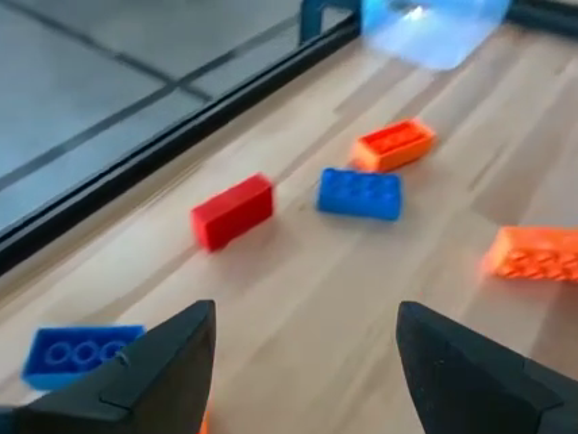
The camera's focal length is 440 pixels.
Is the width of the red block at x=239, y=208 too great for fingers that open to 6 cm?
no
Given that the red block at x=239, y=208 won't move, must the blue block at x=357, y=194 go left or right to reach it?
left
The orange block at x=396, y=146 stays put; if you carried the red block at x=239, y=208 there, would you move it right or left across the image?
right
Is the orange block at x=396, y=146 narrow enough for the robot's fingers, which open to 2 cm?
no
Is the blue block at x=357, y=194 narrow enough for gripper fingers that max out at 7 cm?
yes
